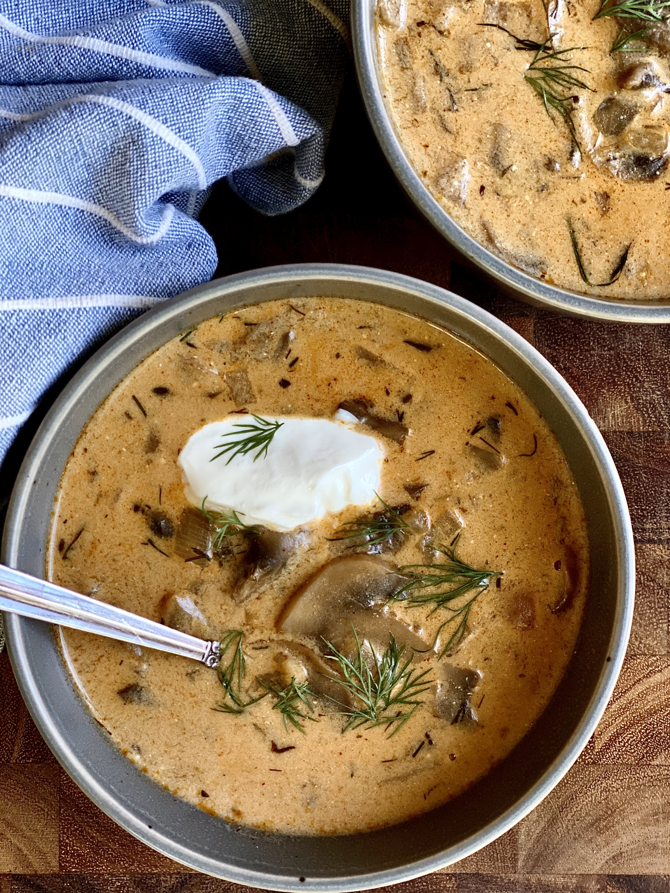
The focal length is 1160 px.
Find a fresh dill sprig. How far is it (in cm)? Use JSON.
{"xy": [445, 596], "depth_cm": 30.3}
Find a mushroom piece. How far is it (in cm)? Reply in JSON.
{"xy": [349, 607], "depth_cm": 30.4}
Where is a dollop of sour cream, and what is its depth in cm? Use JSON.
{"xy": [283, 472], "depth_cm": 30.2}
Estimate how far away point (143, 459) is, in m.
0.30
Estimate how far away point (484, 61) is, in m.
0.29
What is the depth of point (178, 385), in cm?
30.3
